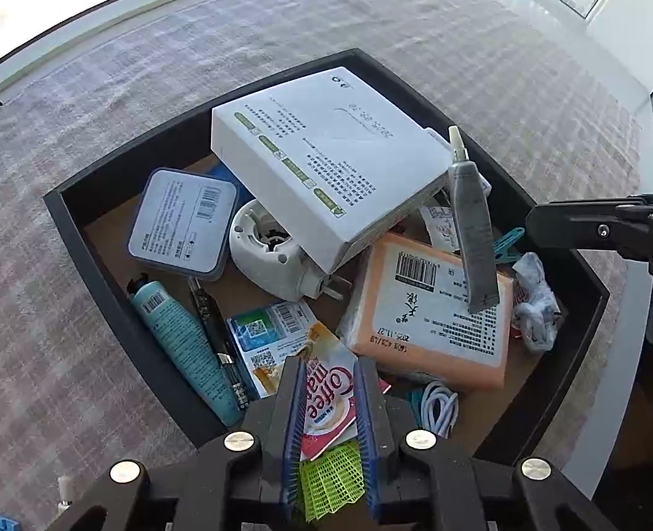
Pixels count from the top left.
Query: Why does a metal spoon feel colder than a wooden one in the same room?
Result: Metal conducts heat away from your hand faster than wood does.
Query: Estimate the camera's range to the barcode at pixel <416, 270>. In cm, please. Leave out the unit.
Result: 23
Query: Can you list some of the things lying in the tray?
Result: White box, orange-and-white pack, teal tube, creamer sachet, bundled cables, flat case
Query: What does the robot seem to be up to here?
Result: It seems to be reaching into a tray of mixed items, perhaps to pick or sort them.
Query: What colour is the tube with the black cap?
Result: The tube is teal blue.
